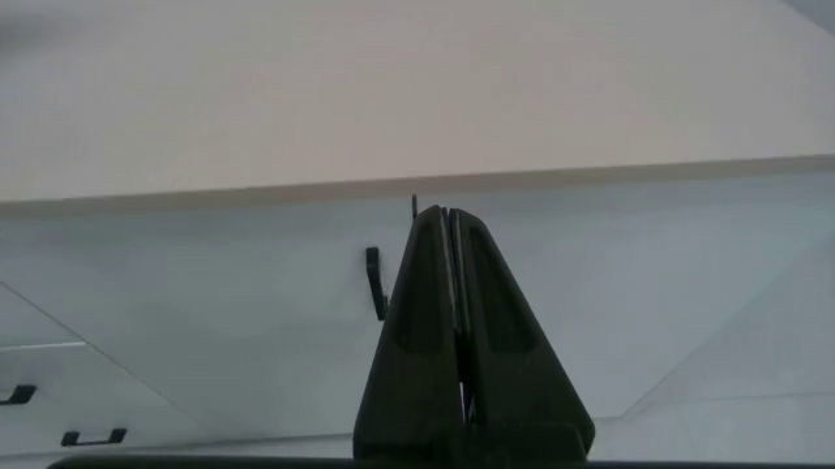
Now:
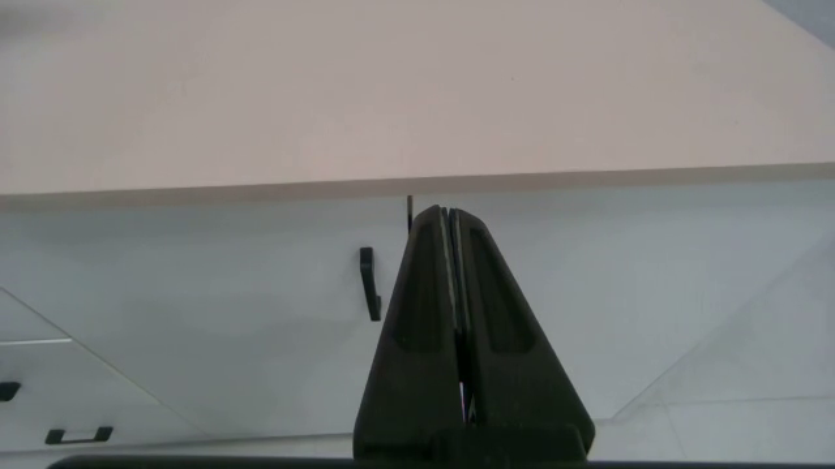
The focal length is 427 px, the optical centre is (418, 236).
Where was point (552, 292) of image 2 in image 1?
[557, 290]
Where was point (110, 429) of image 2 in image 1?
[123, 431]
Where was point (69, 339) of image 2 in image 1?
[83, 342]
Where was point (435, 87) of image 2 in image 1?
[438, 90]
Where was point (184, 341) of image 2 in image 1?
[195, 344]
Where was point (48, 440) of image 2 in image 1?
[64, 443]
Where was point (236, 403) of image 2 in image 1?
[246, 404]
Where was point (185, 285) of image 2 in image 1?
[196, 288]
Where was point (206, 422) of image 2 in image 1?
[217, 424]
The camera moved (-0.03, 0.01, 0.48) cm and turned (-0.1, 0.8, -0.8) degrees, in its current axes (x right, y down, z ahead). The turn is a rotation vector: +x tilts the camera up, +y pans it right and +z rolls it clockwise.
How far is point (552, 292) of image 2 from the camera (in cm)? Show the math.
In image 1: (557, 290)
Lens distortion: small
With the camera's turn undone = (557, 290) rotated by (0.1, -0.8, 0.8) degrees = (550, 291)
Parallax in x = 550 - 552 = -2 px, too small to triangulate
Estimated depth: about 44.6 cm
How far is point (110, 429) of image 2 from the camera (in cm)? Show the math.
In image 1: (123, 431)
Lens distortion: small
With the camera's turn undone = (123, 431) rotated by (0.1, -0.8, 0.8) degrees = (112, 428)
Parallax in x = 112 - 110 = 2 px, too small to triangulate
Estimated depth: about 71.6 cm
